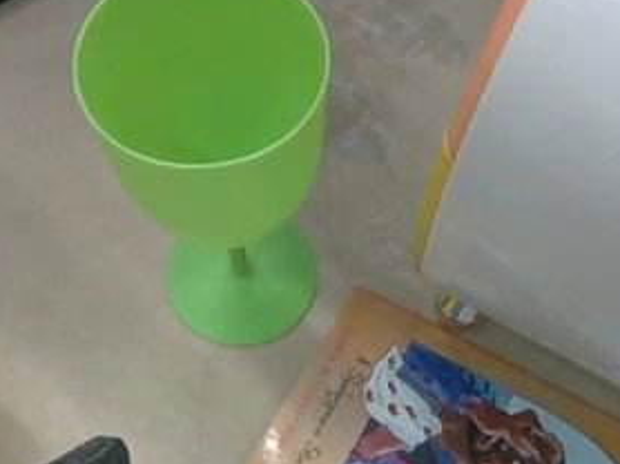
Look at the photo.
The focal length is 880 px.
Give the 3D distance separating the spot at (355, 329) and the spot at (576, 76). (in mm) Answer in JSON.
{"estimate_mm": 212}

Under 200 millimeters from the camera, the spot at (34, 108)? Answer in JSON.
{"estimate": false}

Give me the difference in range between the spot at (177, 110) and the spot at (576, 76), the first being farther. (in mm) Answer in JSON.
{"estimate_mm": 115}

What is the direct line distance between the spot at (493, 192) and the spot at (177, 110) (mm)? Answer in JSON.
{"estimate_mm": 139}

For this image, is the spot at (493, 192) less than 600 millimeters away from the camera? Answer in JSON.
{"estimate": true}

What is the direct line distance between the spot at (34, 108) and the spot at (41, 219) (mm)? Answer in JSON.
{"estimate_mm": 68}

What depth does the camera see the spot at (335, 248) at (mm)? Answer in JSON.
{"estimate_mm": 451}

Find the depth of the spot at (41, 219). (in mm) Answer in JSON.
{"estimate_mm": 460}

